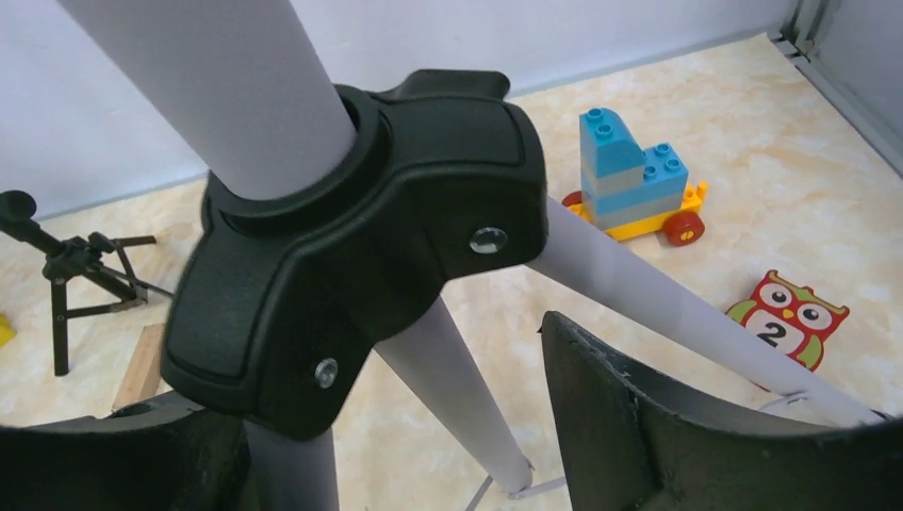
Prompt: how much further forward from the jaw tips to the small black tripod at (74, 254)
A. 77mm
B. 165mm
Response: B.

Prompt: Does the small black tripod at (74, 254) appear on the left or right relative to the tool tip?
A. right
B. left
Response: B.

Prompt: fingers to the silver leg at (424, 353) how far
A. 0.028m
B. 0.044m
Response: B.

